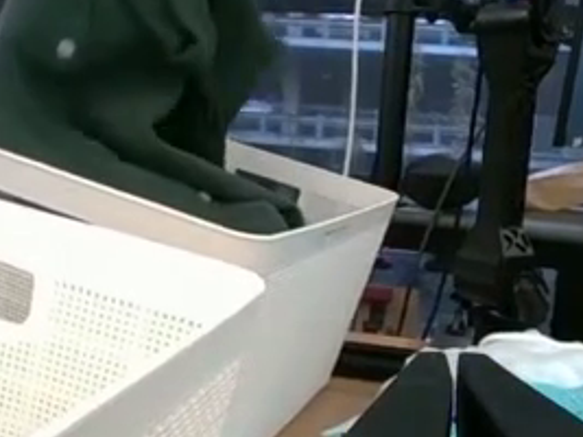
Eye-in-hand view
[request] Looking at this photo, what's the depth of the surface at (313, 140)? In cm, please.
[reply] Looks like 284.7 cm.
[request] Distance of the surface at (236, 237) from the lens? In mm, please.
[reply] Roughly 396 mm.
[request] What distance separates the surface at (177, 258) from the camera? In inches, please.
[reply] Close to 11.8 in.
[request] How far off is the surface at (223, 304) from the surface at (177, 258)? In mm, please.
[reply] They're about 28 mm apart.
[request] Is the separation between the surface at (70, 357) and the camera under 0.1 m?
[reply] No
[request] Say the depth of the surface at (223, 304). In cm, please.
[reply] The camera is 29.1 cm from the surface at (223, 304).
